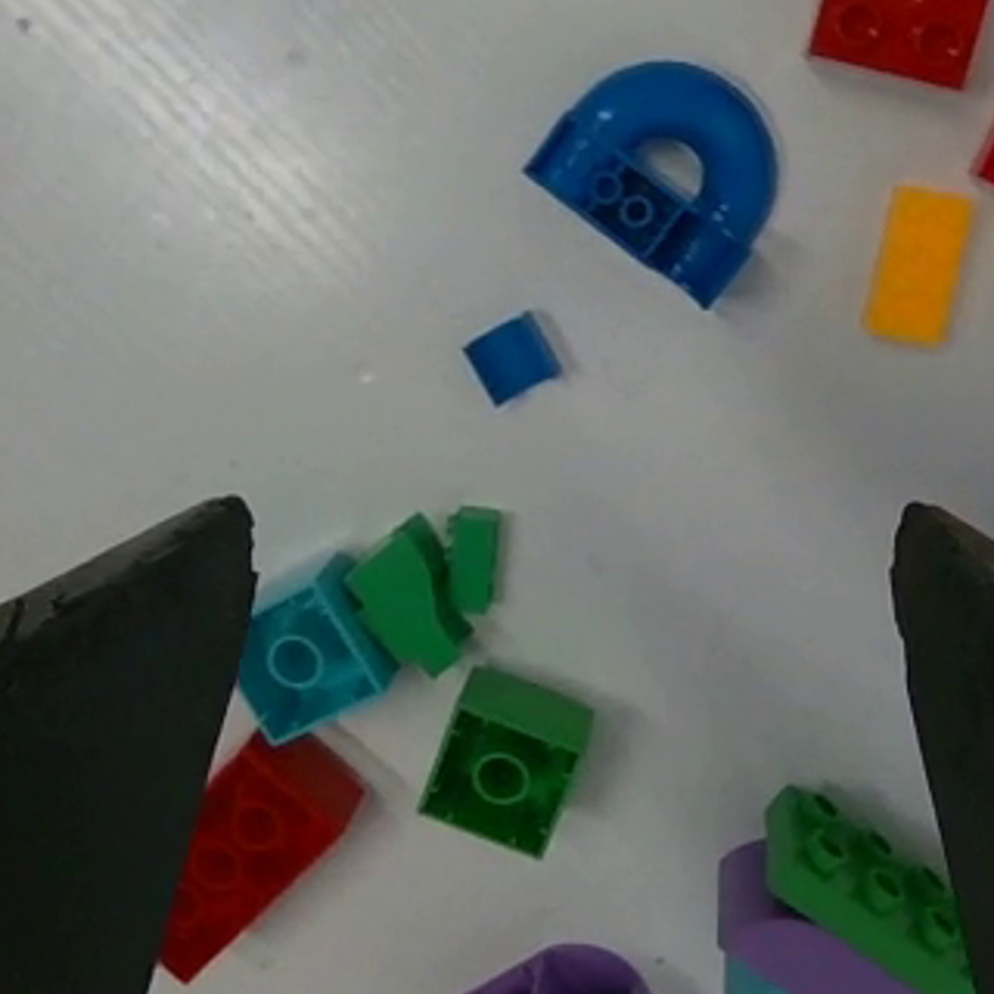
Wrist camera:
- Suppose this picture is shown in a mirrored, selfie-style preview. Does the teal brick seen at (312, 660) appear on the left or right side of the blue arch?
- right
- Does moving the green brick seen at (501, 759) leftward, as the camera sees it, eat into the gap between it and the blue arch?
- no
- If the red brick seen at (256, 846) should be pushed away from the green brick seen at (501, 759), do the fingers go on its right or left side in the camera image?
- right
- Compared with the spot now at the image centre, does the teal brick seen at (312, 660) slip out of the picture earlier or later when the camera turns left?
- later
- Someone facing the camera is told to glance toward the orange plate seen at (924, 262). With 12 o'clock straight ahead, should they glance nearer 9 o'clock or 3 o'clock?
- 9 o'clock
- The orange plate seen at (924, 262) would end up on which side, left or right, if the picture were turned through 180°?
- left
